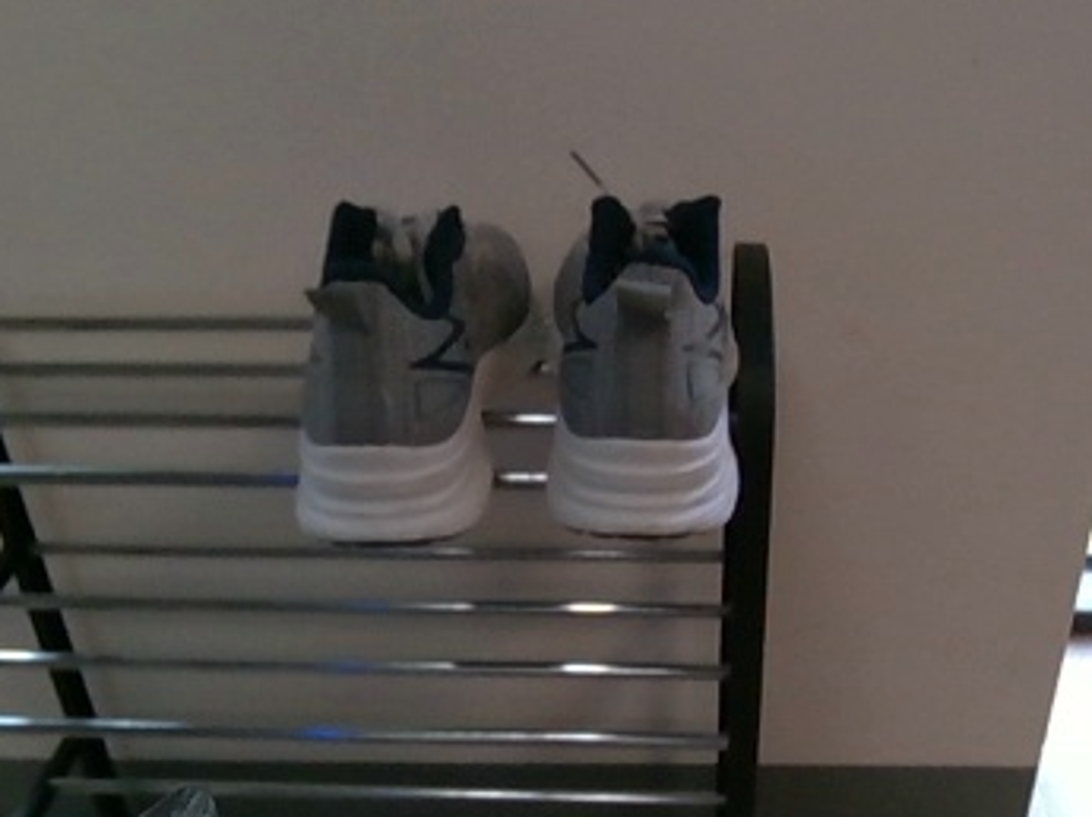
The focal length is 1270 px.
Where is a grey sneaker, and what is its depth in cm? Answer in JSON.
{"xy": [422, 299], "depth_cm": 53.4}
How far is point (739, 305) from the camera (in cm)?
54.0
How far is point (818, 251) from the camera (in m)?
0.65
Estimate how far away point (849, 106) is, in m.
0.61
